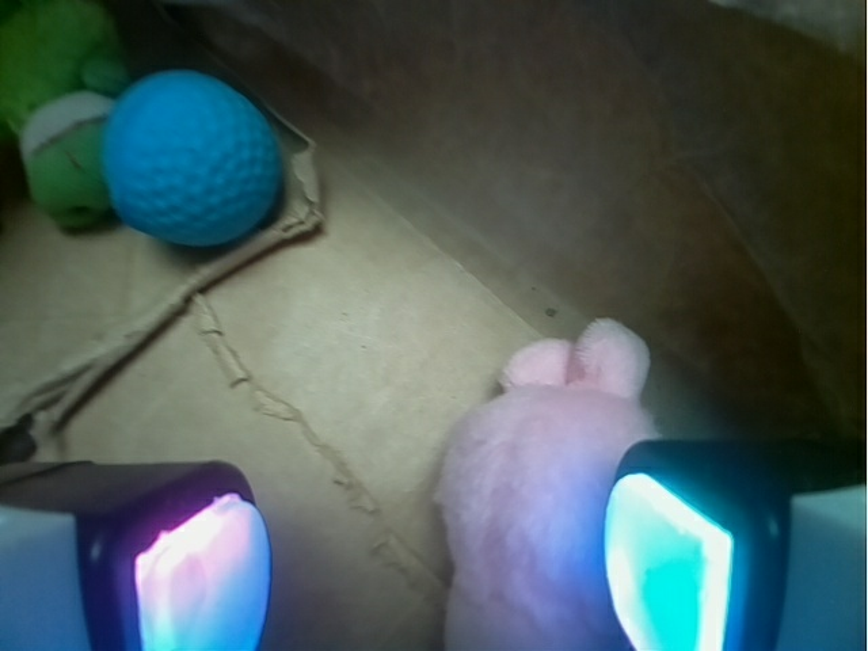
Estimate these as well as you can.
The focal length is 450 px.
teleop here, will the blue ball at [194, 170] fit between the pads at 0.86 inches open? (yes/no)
No
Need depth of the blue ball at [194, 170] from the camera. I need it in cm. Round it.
9 centimetres
